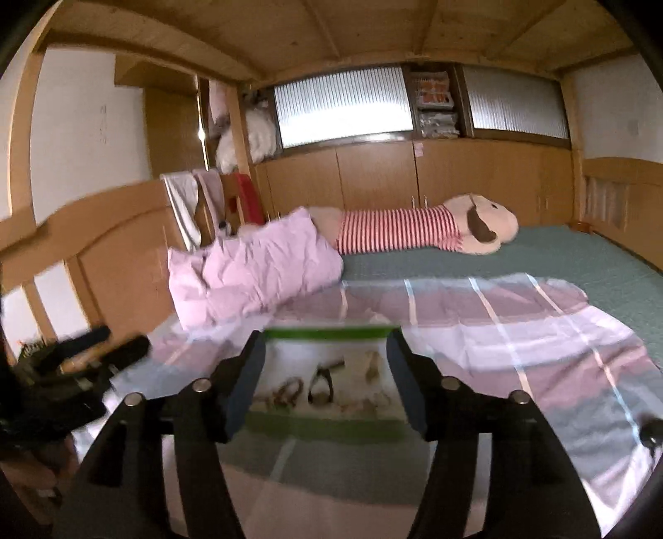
the point at 300,109 compared to the point at 127,179, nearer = point at 300,109
the point at 137,376 compared to the point at 205,280, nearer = point at 137,376
the point at 137,298 compared to the point at 280,173, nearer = point at 137,298
